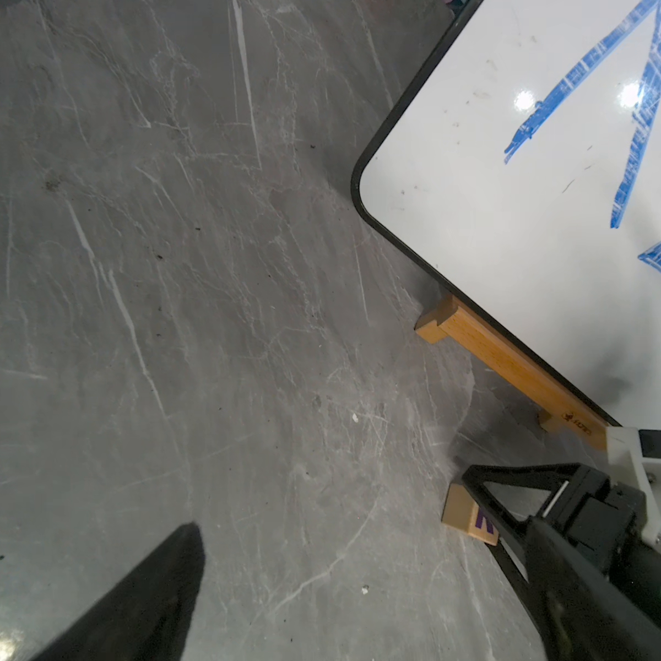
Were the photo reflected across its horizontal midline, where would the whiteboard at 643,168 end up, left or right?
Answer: right
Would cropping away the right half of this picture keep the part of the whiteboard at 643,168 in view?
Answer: no
